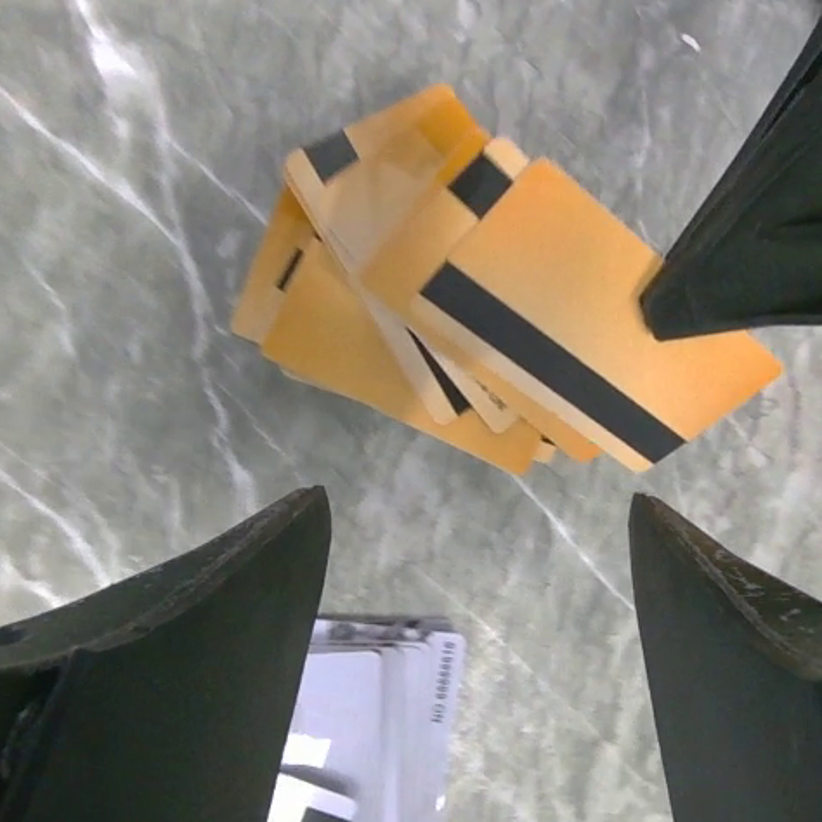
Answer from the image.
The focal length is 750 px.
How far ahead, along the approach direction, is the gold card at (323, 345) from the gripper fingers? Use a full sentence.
The gold card at (323, 345) lies ahead of the gripper tips, along the gripper axis, by 7 cm.
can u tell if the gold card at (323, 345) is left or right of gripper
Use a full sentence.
In the photo, the gold card at (323, 345) is found to the left of the gripper.
